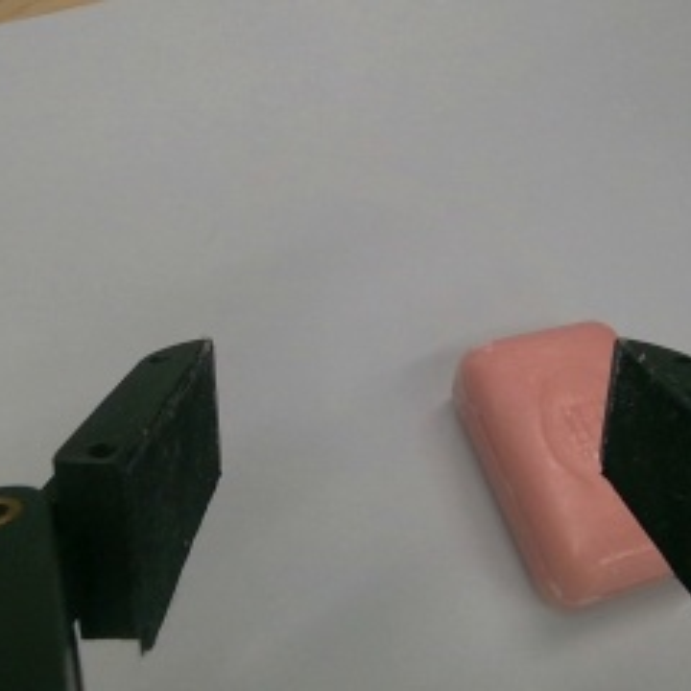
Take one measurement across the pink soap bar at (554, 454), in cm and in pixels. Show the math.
Physical size ≈ 7.5 cm
Edge pixels: (527, 336), (589, 603)
Size in pixels = sqrt((589 - 527)^2 + (603 - 336)^2) = 274 px
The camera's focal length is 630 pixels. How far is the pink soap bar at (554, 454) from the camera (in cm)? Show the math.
Distance = focal length * physical size / size in pixels = 630 * 7.5 / 274 = 17.2 cm
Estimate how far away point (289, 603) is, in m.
0.169
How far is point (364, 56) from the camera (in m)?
0.331
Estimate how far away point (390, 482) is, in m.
0.191
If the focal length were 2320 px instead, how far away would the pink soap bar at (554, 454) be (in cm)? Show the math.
Distance = focal length * physical size / size in pixels = 2320 * 7.5 / 274 = 63.5 cm
